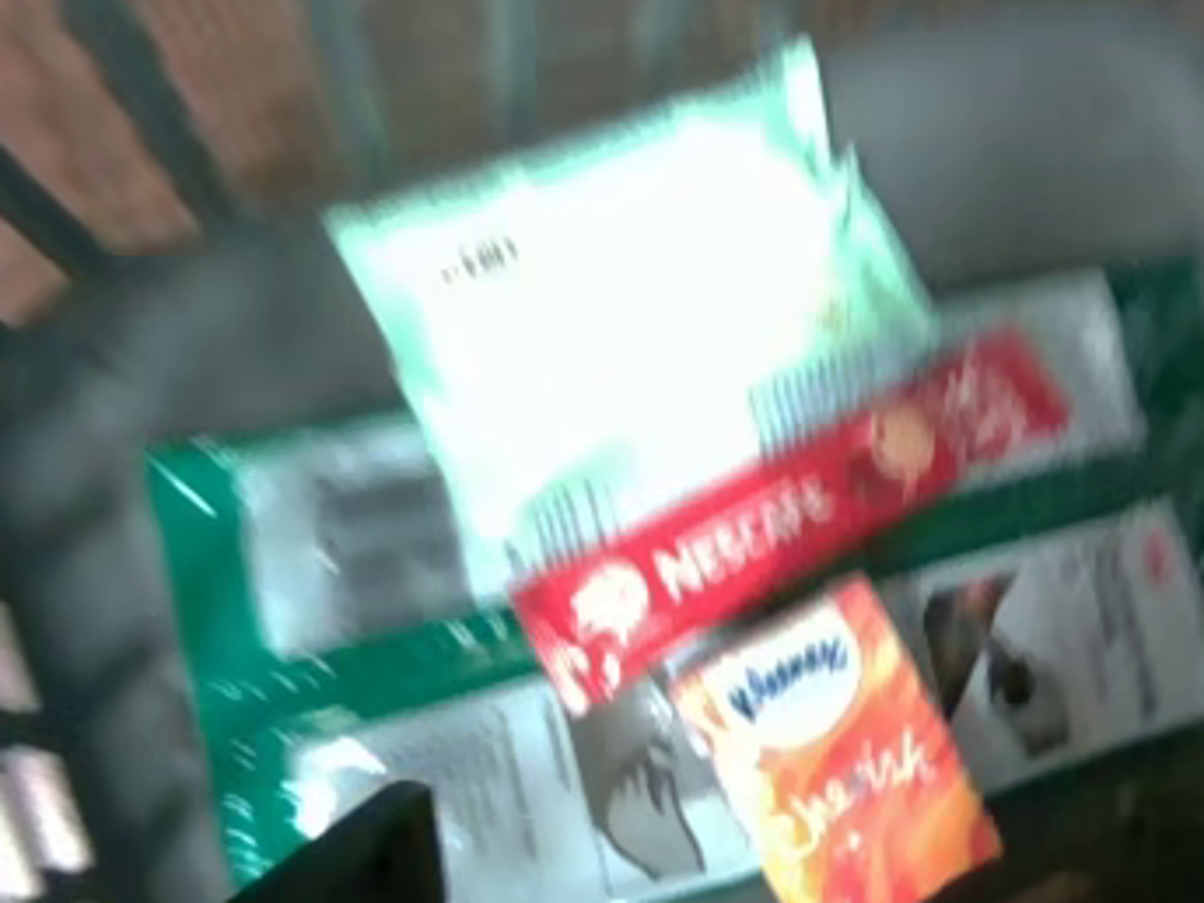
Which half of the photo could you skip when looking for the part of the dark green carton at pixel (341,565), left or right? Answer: Right
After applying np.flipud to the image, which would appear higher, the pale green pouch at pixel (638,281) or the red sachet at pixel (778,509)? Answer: The red sachet
